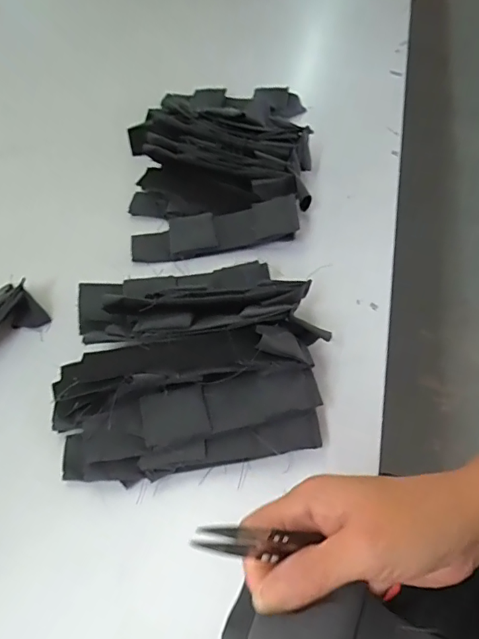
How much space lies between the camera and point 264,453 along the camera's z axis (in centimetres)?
40.6

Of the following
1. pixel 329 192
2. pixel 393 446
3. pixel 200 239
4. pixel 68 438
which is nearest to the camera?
pixel 68 438

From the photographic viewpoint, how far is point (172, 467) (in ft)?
1.327

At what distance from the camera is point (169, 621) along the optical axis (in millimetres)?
354

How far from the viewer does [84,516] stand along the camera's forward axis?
1.317 feet

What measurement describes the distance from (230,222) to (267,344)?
0.223 meters

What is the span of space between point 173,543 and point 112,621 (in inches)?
2.58

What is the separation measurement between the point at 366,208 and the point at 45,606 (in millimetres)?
543

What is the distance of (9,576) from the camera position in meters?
0.379

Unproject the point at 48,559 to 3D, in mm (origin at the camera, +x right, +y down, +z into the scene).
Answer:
(-150, 188, 386)

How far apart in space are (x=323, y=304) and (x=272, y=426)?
16.3cm

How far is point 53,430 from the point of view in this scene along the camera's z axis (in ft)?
1.433

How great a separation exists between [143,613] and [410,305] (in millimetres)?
1255

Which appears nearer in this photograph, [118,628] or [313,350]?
[118,628]

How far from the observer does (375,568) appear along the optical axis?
20.9 cm

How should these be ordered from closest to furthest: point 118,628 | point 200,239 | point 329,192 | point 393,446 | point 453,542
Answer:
point 453,542 → point 118,628 → point 200,239 → point 329,192 → point 393,446

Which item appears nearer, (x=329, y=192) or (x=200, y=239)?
(x=200, y=239)

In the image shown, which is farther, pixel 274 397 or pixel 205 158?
pixel 205 158

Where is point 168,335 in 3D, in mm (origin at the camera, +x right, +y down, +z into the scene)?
(-64, 15, 443)

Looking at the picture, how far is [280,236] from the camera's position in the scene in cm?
56.1

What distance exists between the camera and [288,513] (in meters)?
0.238

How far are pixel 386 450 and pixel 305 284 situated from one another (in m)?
0.856

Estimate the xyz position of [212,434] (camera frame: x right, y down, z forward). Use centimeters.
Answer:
(-2.2, 9.6, 41.0)
